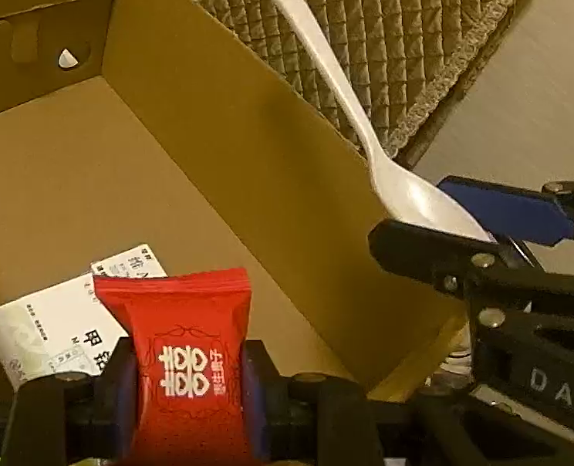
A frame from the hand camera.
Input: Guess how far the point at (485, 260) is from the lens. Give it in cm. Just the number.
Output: 16.2
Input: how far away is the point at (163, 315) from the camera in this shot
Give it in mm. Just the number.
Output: 150
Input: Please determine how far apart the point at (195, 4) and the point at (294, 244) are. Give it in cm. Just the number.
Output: 16.5
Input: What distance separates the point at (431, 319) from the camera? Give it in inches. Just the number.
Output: 12.1
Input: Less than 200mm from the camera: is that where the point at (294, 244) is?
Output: No
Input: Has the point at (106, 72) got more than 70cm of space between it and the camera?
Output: No
